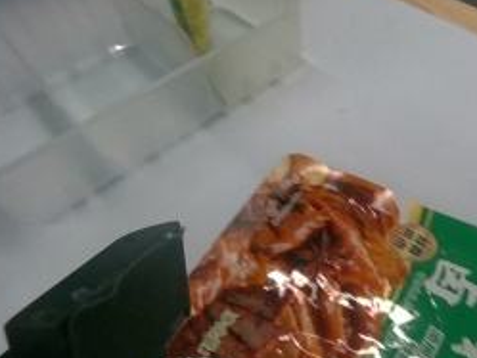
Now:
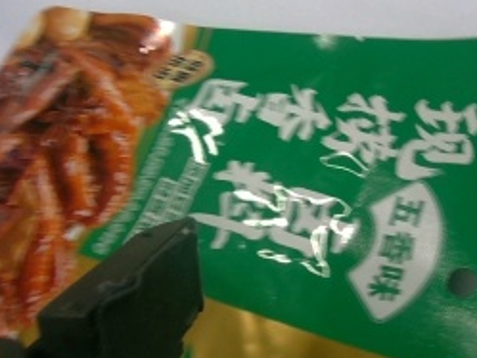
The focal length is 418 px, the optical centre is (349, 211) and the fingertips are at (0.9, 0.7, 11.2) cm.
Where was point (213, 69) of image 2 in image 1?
[437, 249]
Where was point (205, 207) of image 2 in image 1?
out of view
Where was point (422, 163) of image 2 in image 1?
out of view
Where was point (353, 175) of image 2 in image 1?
out of view
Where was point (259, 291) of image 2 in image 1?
out of view
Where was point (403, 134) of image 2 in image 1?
out of view
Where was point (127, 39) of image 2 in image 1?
[365, 201]
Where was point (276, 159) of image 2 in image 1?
out of view
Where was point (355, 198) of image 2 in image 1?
out of view
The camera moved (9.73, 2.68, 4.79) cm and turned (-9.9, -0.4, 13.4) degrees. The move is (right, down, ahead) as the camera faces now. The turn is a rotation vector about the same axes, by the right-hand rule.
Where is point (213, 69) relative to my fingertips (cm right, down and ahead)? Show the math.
Match in image 1: (437, 249)
Lens distortion: small
Without the rotation = (437, 249) rotated by (9.9, 0.4, -13.4) degrees = (438, 155)
Shift in x = 438 - 213 = 225 px
Pixels from centre = 438 - 349 = 89 px
Depth = (focal length · move right - pixels from centre · move ahead) / shift = (418 · 9.73 - 89 · 4.79) / 225 = (4067.14 - 426.31) / 225 = 3640.83 / 225 = 16.2 cm
Right of the camera = (x - centre x) · depth / focal length = (213 - 349) · 16.2 / 418 = -5.3 cm
Down from the camera = (y - centre y) · depth / focal length = (69 - 211) · 16.2 / 418 = -5.5 cm
From the fingertips = (right, down, depth) - fingertips = (-5.3, -5.5, 16.2) - (0.9, 0.7, 11.2) = (-6.2, -6.2, 5.0) cm
If I closed now, would that point be between the fingertips? no
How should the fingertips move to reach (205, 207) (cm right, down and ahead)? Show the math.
Match in image 1: out of view, so can't triangulate
Depth by eye ≈ 13.1 cm
Right of the camera = (x - centre x) · depth / focal length = (205 - 349) · 13.1 / 418 = -4.5 cm
Down from the camera = (y - centre y) · depth / focal length = (207 - 211) · 13.1 / 418 = -0.1 cm
From the fingertips = (right, down, depth) - fingertips = (-4.5, -0.1, 13.1) - (0.9, 0.7, 11.2) = (-5.4, -0.8, 1.9) cm
If I closed now, would that point be between the fingertips? no
